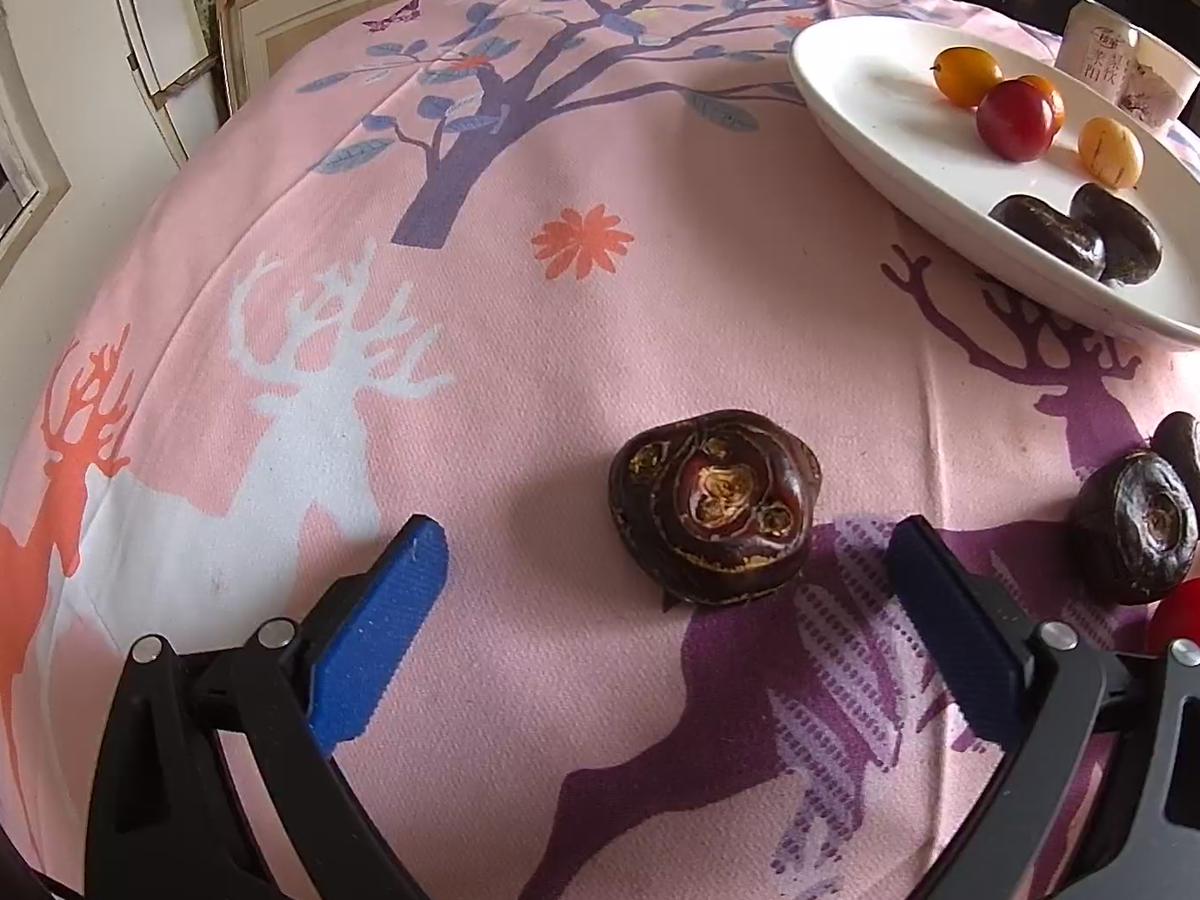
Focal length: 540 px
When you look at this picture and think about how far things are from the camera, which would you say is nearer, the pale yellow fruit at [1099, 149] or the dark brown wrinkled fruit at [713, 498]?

It looks like the dark brown wrinkled fruit is nearer.

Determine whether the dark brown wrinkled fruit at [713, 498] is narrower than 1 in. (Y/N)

N

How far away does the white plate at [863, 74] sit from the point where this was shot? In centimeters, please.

23.2 cm from the camera.

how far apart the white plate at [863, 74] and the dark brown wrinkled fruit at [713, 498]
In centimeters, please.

approx 24.1 cm

